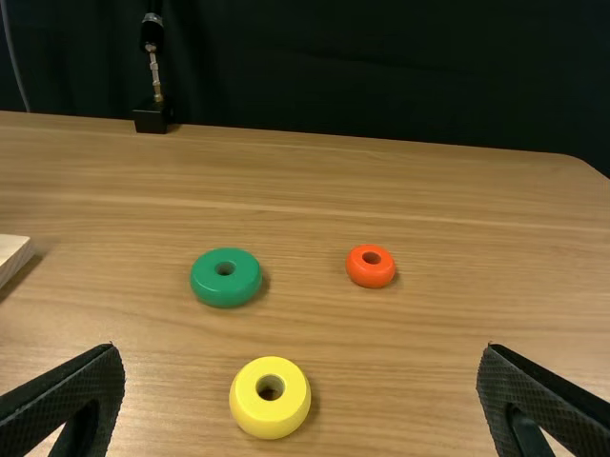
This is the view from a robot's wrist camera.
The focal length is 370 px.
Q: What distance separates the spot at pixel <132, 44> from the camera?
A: Approximately 643 mm
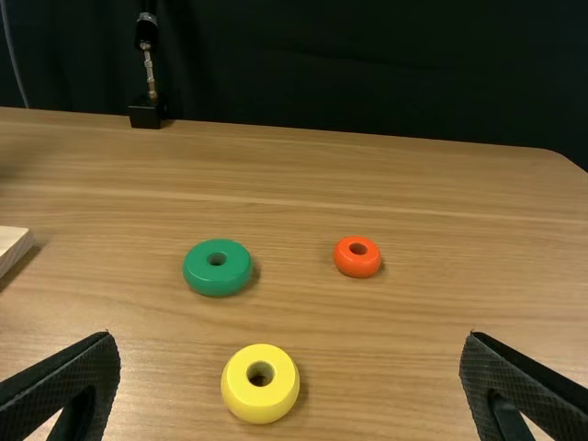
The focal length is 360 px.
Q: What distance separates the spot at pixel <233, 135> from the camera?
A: Approximately 566 mm
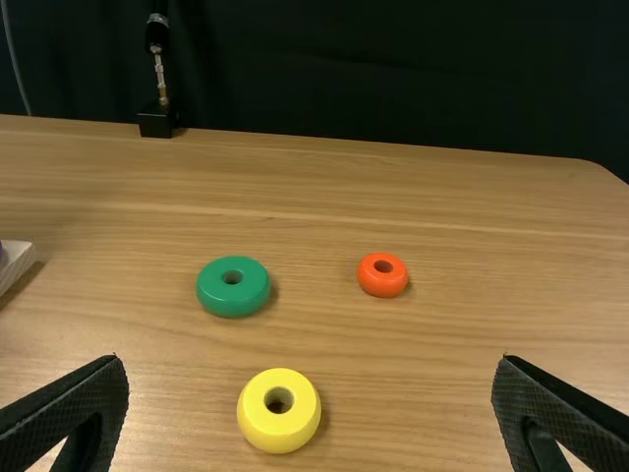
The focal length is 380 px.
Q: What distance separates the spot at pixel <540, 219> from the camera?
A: Approximately 452 mm
